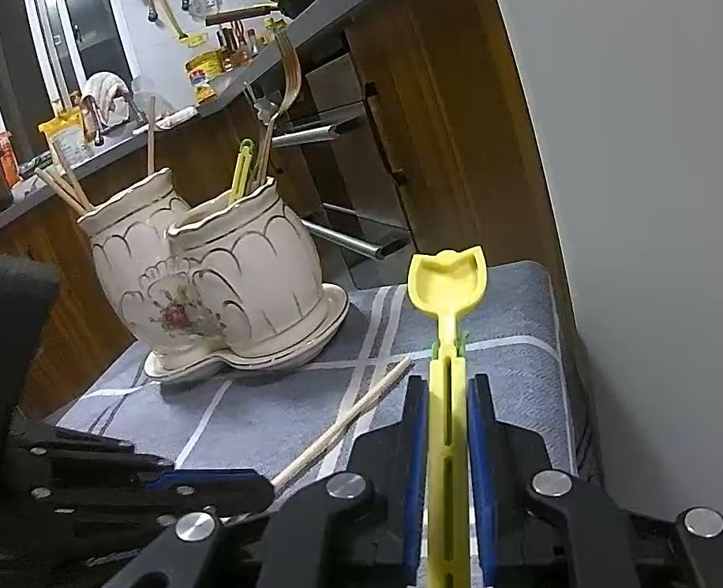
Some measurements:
How far does the spot at (167, 346) lie from the point of view of this shot in meters? Format: JSON
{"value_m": 0.341}
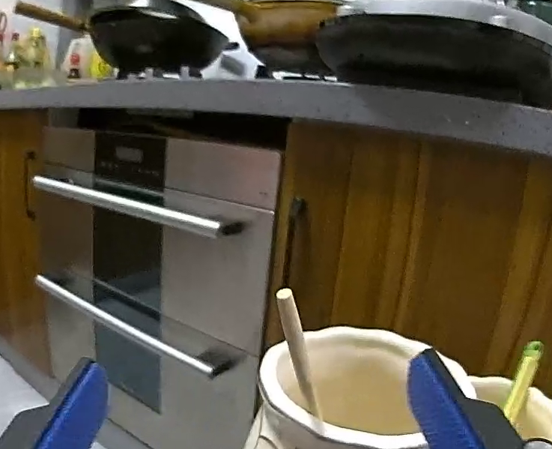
How far does the spot at (3, 156) lie from the point of view of this shot in meters? Format: JSON
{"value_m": 0.989}
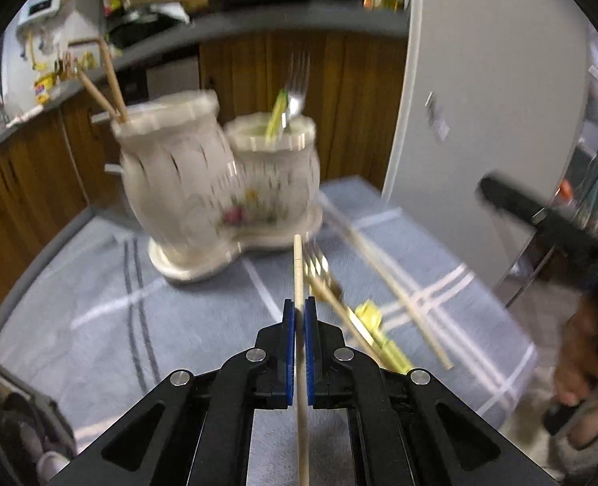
How far does the spot at (238, 96) lie from the point of view of this shot in meters? Format: JSON
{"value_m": 0.448}
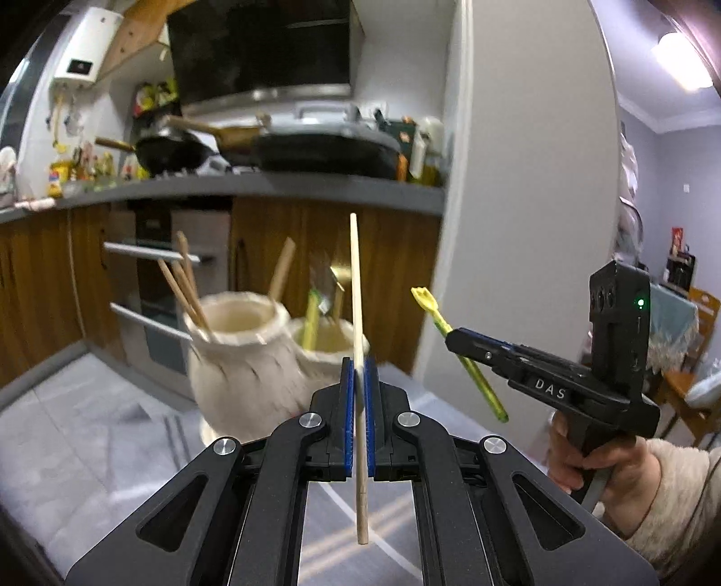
How far does the spot at (561, 223) lie from the point of view of this shot in meters? Format: JSON
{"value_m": 0.319}
